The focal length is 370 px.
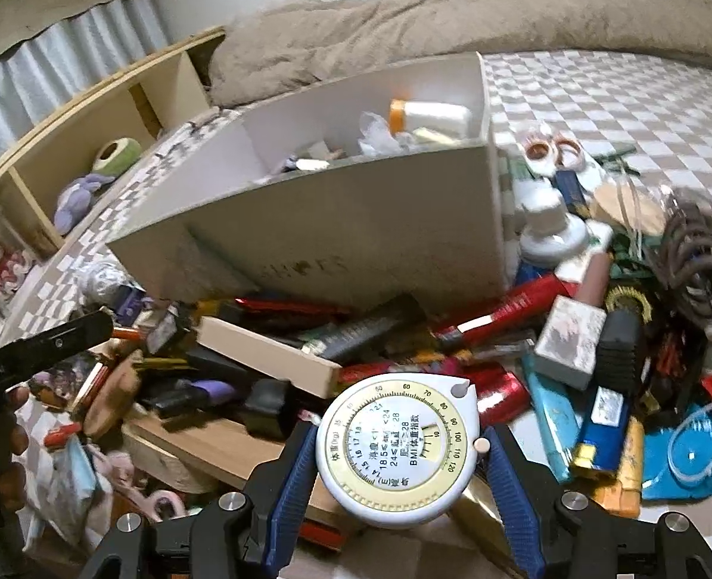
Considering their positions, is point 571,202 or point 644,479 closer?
point 644,479

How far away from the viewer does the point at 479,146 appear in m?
0.148

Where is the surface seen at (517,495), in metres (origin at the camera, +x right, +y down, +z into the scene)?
(0.037, 0.048, 0.070)

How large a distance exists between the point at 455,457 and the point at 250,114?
1.528 ft

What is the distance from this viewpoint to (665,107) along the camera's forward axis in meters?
0.374

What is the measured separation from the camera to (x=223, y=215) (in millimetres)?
214

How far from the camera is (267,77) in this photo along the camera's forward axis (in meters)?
0.956

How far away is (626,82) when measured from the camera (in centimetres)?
47.3

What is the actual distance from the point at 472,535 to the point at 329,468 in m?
0.086

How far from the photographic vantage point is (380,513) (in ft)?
0.294

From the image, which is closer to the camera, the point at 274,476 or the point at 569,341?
the point at 274,476

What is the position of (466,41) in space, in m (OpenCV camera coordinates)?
(0.255, -0.657, 0.767)

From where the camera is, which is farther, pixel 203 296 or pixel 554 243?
pixel 203 296

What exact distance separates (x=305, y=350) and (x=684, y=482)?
0.212 m

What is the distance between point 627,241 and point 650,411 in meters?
0.128

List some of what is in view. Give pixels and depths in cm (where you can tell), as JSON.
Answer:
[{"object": "round white BMI tape measure", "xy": [400, 451], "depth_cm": 10.0}, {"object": "wooden block", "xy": [269, 353], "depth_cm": 19.7}, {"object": "shelf", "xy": [72, 165]}, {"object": "container", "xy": [341, 225], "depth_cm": 20.1}]

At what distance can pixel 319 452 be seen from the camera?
10.4cm

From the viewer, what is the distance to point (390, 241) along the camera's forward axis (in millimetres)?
201
